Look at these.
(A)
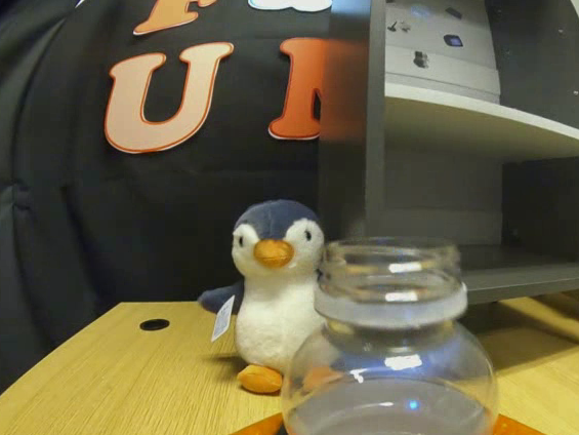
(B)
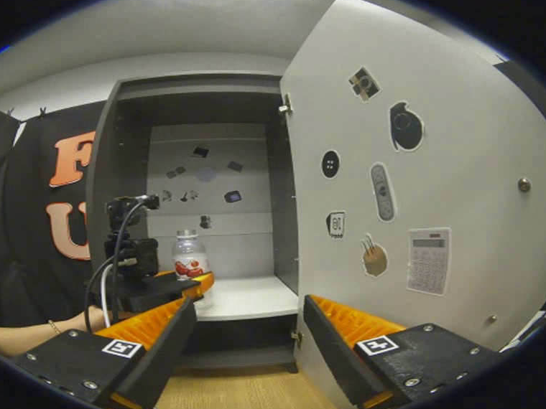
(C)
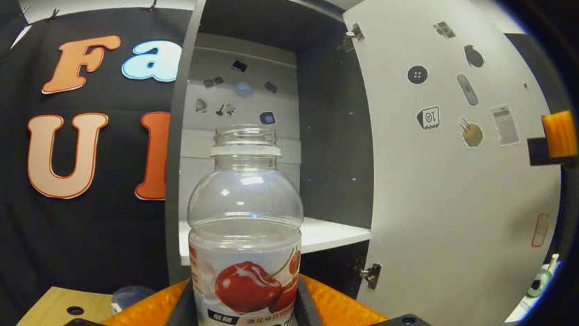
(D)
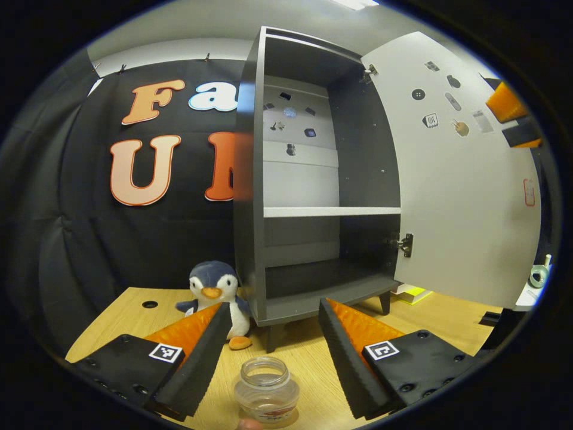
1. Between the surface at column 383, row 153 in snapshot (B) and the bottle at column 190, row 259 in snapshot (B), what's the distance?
36.3 centimetres
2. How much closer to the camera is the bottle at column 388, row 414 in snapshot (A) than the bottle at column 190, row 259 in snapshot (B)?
31.7 centimetres
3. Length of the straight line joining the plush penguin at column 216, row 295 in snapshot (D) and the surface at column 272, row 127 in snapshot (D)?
55.9 centimetres
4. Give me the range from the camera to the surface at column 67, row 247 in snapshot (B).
60.9 centimetres
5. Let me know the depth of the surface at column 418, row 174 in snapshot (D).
33.8 centimetres
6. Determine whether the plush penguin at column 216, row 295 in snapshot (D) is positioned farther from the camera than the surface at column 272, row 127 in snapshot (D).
nope
